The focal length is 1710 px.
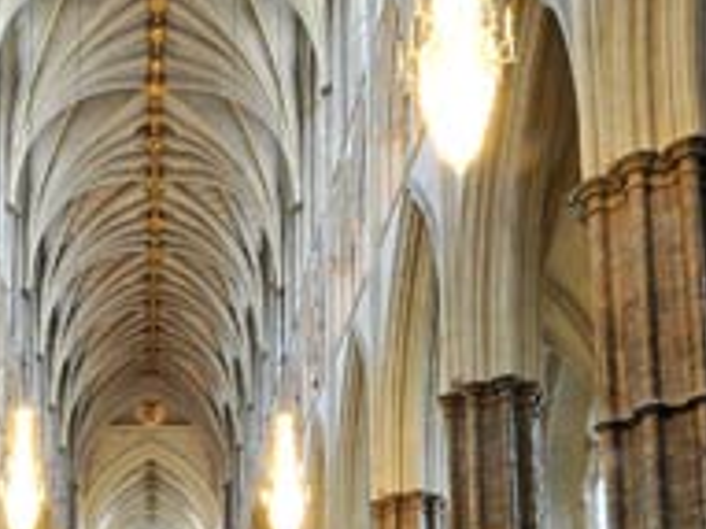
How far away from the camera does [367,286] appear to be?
33633 millimetres

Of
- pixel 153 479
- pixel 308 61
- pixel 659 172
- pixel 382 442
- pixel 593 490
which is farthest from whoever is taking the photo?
pixel 153 479

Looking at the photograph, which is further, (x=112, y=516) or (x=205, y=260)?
(x=112, y=516)

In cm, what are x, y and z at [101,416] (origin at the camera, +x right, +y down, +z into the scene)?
(-1083, 654, 7289)

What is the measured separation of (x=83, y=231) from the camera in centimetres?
5723

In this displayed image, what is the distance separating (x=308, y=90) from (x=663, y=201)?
28.2m

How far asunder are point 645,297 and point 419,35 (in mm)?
6133

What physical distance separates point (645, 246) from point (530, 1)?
579 centimetres

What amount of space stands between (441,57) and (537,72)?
6.79m

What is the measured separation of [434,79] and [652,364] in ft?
11.5

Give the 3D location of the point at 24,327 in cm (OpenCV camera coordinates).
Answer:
(-989, 188, 5066)

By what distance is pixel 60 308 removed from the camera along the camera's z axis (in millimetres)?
59349

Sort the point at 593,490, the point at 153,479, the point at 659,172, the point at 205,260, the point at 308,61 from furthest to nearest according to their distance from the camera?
the point at 153,479
the point at 205,260
the point at 308,61
the point at 593,490
the point at 659,172

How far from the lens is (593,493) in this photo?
3833cm

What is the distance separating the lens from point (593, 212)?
18.1 metres

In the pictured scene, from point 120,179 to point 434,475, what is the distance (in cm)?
2579

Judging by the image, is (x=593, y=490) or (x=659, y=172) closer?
(x=659, y=172)

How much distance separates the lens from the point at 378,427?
32.3m

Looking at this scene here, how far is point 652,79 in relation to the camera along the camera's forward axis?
17906 mm

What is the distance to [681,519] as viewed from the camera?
16.5m

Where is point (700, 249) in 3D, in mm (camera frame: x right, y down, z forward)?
(3339, -136, 17090)

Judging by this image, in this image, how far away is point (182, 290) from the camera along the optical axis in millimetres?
64374

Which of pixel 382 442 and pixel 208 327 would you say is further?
pixel 208 327
